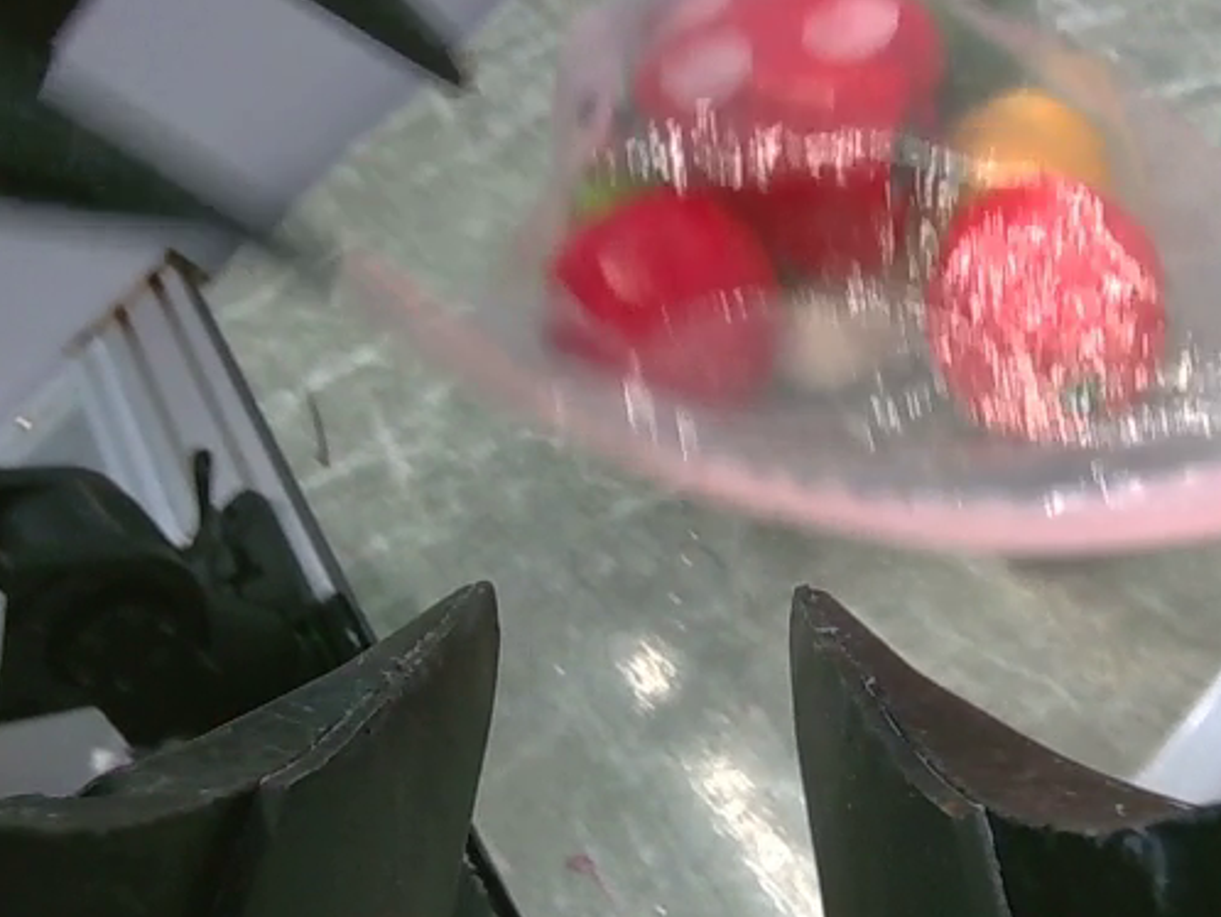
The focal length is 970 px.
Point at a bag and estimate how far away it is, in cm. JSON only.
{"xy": [869, 268], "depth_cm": 27.7}
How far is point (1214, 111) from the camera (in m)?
0.355
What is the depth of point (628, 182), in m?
0.285
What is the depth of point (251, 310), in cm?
54.1
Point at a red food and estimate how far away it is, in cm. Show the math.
Location: (1043, 292)
Edge pixels: (1046, 177), (1046, 440)
Apparent size = 440 - 177 = 263 px
Real size ≈ 7.3 cm
Distance from the camera = focal length · real size / apparent size = 970 · 7.3 / 263 = 26.9 cm
